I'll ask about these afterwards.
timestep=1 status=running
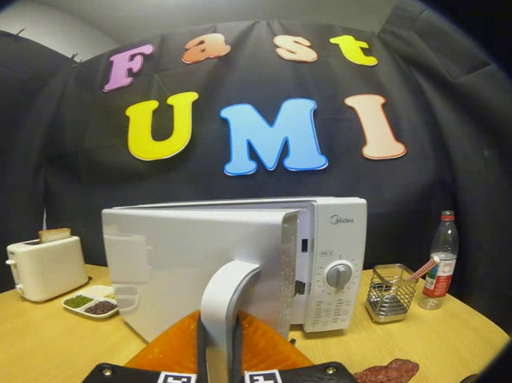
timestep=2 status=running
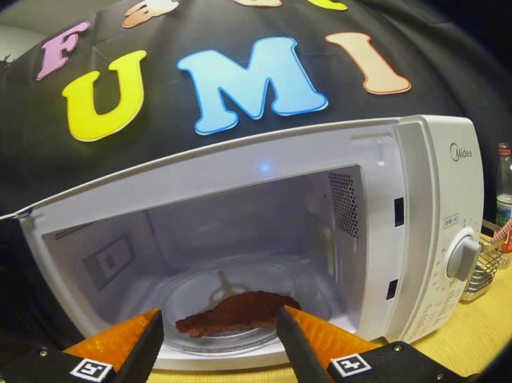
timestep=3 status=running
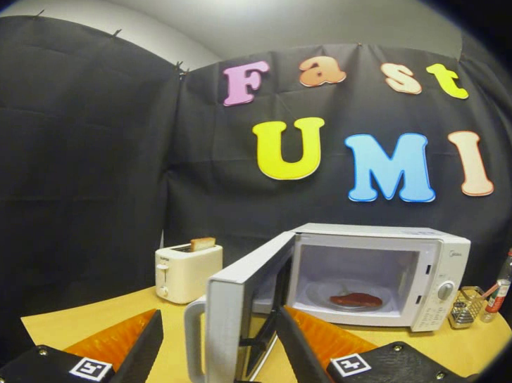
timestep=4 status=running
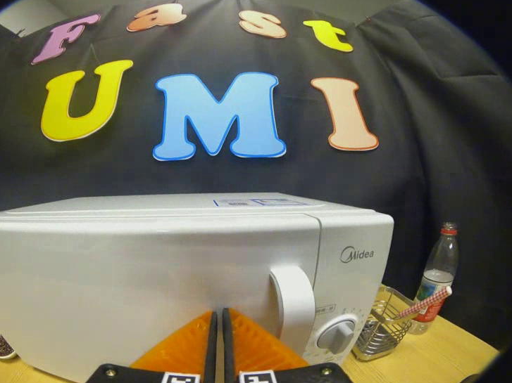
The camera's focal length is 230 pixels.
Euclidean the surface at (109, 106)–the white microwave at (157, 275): 61 cm.
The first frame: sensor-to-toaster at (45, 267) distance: 34 cm.
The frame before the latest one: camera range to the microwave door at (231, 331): 12 cm.
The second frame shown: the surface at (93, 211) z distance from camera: 13 cm.
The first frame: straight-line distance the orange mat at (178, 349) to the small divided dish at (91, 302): 45 cm.
